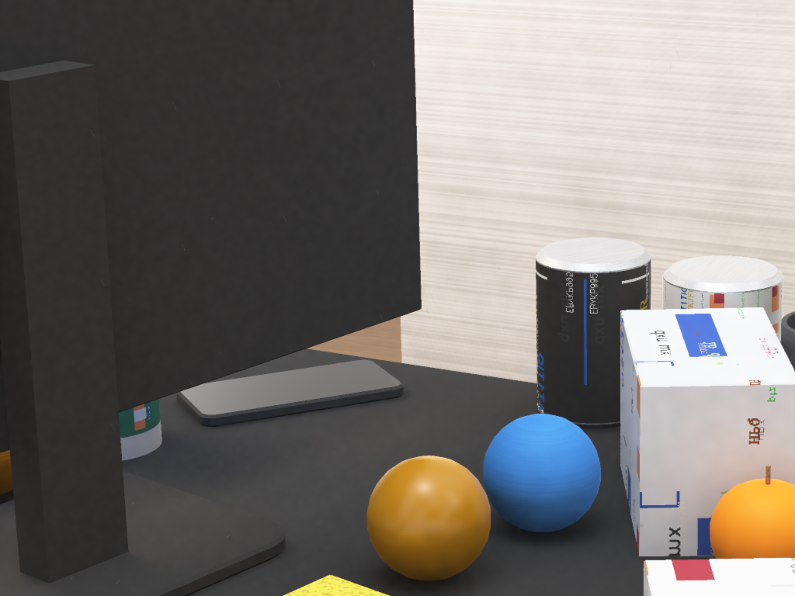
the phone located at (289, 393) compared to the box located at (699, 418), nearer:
The box
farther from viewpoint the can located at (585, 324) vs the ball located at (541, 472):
The can
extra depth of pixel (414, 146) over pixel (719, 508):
21.2 cm
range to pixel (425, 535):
109.7 cm
